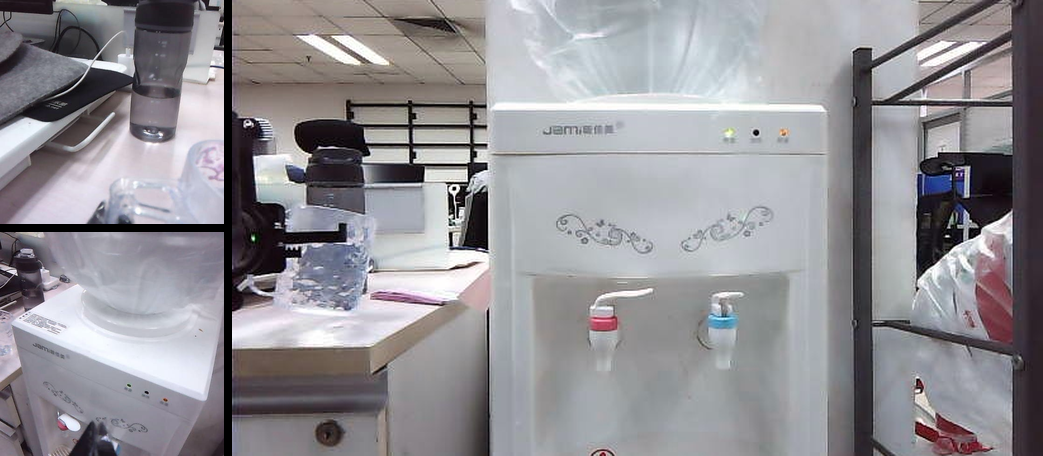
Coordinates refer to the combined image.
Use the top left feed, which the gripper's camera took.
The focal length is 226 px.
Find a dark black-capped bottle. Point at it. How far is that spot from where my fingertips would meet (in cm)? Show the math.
Where the fingertips would meet: at (109, 209), depth ≈ 9.5 cm
Dark black-capped bottle: at (157, 73), depth ≈ 27.9 cm
Ahead = object depth − fingertip depth = 27.9 − 9.5 = 18.4 cm
Right of the fingertips ≈ 4.1 cm
Down from the fingertips ≈ -9.4 cm
Straight-line distance = √(ahead² + right² + down²) = √(18.4² + 4.1² + (-9.4)²) = 21.1 cm
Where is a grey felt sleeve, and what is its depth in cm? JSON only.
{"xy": [13, 78], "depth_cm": 29.6}
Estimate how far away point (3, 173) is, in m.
0.181
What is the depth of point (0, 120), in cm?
21.4
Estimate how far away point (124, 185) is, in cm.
22.9
